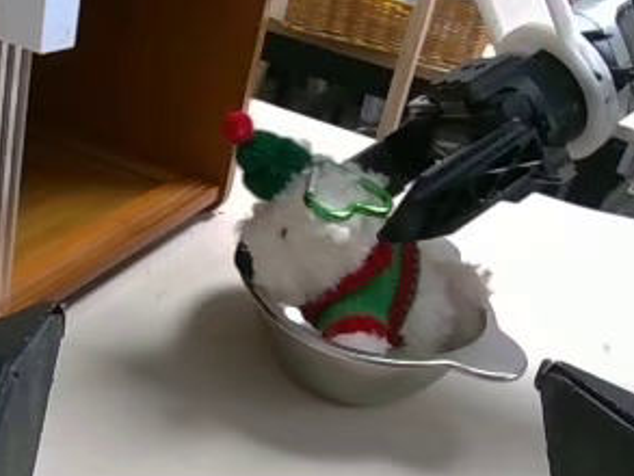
**Question:** Do you think the point at (x=565, y=342) or the point at (x=477, y=323) is closer to the camera?
**Answer:** The point at (x=477, y=323)

**Question:** In the actual world, the point at (x=360, y=405) is how far from the steel bowl at (x=386, y=368), in centimetres?
**Answer:** 3.4 centimeters

**Question:** Tell me whether the steel bowl at (x=386, y=368) is closer to the camera than the point at (x=585, y=455). Return a boolean.
**Answer:** False

**Question:** The point at (x=542, y=133) to the point at (x=565, y=342), how far, in centimetres?
**Answer:** 15.8 centimeters

**Question:** Distance of the point at (x=11, y=280) from the lens, in centimetres?
**Answer:** 32.9 centimeters

**Question:** From the camera, how far is the point at (x=606, y=42), in centimetres?
**Answer:** 39.4 centimeters

**Question:** What is the true 3D distance from the point at (x=585, y=455) to the point at (x=606, y=42), in centimetres?
**Answer:** 33.1 centimeters

